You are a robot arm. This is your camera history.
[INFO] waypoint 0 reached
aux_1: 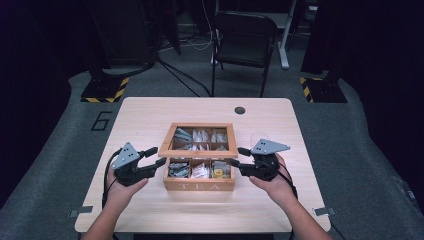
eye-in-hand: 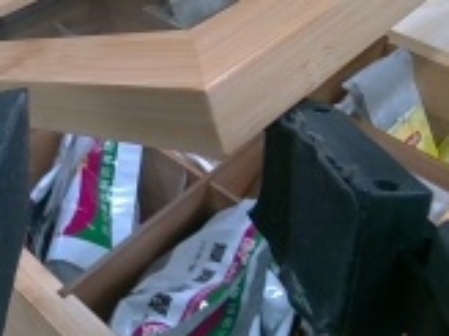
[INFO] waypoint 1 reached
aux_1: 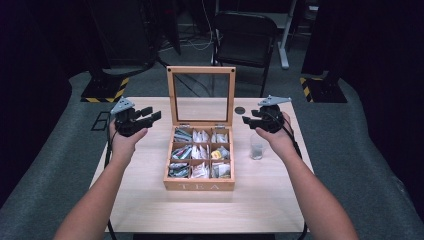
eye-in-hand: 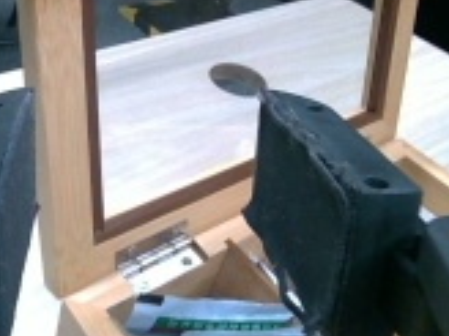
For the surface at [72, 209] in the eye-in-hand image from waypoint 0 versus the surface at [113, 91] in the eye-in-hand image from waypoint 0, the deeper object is the surface at [72, 209] in the eye-in-hand image from waypoint 0.
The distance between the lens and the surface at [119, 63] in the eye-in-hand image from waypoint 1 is 215 millimetres.
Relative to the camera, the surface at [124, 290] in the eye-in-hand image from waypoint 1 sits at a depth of 237 millimetres.
